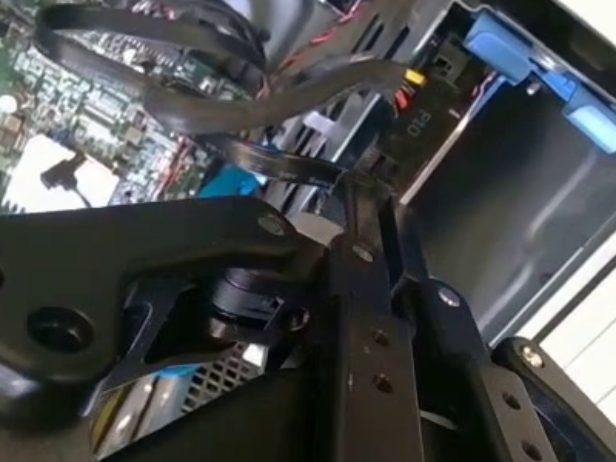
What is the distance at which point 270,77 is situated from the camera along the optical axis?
0.288 meters

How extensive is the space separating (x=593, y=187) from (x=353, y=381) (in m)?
0.124

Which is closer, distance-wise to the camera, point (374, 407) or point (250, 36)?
point (374, 407)

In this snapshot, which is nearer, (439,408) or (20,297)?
(20,297)

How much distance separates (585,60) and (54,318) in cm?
12.9

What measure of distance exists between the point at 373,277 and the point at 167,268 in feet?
0.120

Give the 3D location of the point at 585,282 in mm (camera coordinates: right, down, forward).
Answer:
(75, 14, 159)

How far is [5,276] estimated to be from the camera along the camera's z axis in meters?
0.077

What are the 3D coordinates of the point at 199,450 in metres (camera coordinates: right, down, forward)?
(-0.013, 0.026, 0.072)

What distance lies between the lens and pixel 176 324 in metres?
0.109

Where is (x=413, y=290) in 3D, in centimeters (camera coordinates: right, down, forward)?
(2.1, 1.2, 12.0)

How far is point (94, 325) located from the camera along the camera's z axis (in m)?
0.076

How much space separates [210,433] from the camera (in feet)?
0.247

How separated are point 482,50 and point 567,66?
0.080 ft

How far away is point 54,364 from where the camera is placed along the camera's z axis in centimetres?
7.0

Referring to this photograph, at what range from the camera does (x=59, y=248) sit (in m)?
0.086

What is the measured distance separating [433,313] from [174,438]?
5.6cm

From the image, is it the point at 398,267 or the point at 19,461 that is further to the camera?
the point at 398,267

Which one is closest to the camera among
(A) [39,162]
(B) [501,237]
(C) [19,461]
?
(C) [19,461]

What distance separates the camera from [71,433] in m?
0.074

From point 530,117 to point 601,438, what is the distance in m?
0.157

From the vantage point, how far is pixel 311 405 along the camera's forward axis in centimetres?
8.5

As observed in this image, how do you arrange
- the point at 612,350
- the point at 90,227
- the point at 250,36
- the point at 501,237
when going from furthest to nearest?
the point at 612,350 > the point at 250,36 > the point at 501,237 > the point at 90,227
